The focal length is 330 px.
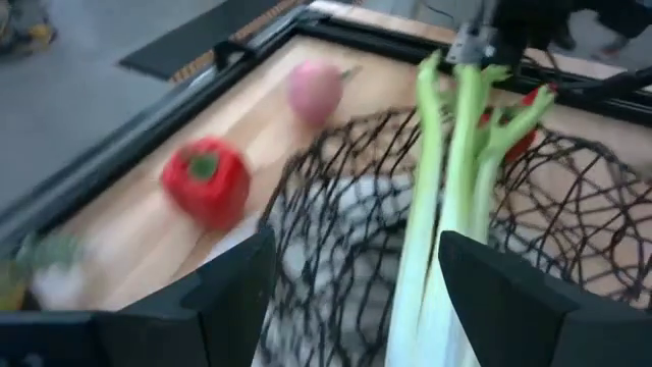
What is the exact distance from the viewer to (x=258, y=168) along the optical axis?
381 mm

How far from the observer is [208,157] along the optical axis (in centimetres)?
29.1

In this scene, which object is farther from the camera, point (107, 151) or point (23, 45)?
point (23, 45)

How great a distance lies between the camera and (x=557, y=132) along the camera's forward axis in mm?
451

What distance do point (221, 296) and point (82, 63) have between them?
258.5cm

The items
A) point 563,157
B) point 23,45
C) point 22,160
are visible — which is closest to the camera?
point 563,157

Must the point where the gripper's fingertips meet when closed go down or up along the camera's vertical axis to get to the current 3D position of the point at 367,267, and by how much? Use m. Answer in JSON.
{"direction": "down", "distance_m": 0.054}

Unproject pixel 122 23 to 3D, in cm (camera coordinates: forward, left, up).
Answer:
(236.2, 149.2, 118.0)

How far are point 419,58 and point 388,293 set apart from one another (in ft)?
1.36

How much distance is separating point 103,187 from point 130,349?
1.242 ft

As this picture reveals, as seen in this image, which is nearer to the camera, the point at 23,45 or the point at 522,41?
the point at 522,41

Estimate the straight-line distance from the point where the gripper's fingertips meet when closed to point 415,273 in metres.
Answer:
0.10

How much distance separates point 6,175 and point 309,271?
1.86 metres

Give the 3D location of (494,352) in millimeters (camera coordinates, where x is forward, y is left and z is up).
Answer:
(78, -39, -39)

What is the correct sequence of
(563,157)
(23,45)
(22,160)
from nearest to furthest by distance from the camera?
(563,157), (22,160), (23,45)

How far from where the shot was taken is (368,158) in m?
0.39

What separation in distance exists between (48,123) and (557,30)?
2132mm

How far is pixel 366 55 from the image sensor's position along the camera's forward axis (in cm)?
56.6

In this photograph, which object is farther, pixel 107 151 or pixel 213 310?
pixel 107 151

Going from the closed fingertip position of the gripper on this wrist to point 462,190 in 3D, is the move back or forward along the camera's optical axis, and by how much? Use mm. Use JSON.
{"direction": "forward", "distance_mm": 111}

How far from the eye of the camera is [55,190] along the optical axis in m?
0.33

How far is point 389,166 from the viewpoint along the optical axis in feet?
1.26

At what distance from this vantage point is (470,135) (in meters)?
0.24

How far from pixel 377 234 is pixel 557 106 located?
389mm

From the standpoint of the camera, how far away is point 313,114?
41.9cm

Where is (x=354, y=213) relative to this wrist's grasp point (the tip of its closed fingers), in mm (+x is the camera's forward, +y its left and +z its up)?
(214, -15, -7)

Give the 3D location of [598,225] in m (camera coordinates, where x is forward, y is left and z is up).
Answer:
(0.344, -0.284, -0.041)
